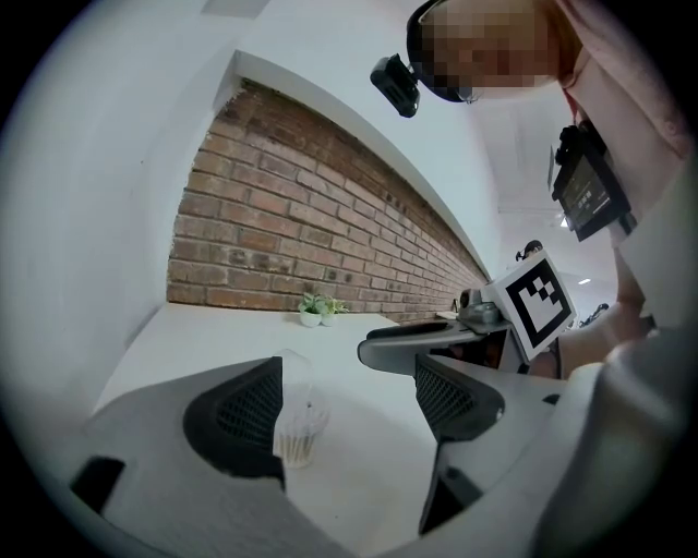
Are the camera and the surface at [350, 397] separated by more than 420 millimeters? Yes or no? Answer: no
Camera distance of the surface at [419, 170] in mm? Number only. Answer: 596
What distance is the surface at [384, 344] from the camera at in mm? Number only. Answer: 130
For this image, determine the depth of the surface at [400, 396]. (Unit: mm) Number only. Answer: 265
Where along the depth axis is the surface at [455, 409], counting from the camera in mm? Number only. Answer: 49
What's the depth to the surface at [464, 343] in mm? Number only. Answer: 104
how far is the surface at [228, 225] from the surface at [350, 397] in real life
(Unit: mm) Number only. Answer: 494
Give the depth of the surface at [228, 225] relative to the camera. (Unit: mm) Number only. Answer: 375
